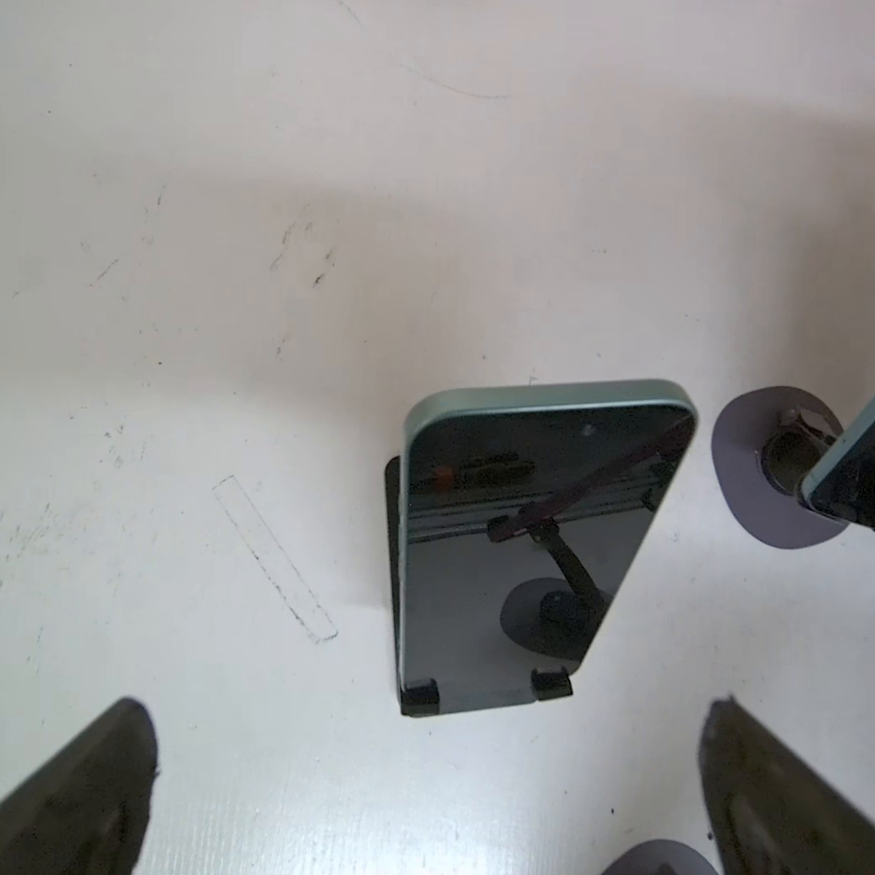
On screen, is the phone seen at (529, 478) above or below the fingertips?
Above.

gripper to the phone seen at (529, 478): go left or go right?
Right.

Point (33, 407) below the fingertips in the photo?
No.

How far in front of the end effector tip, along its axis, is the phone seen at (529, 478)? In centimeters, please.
6.8 cm.

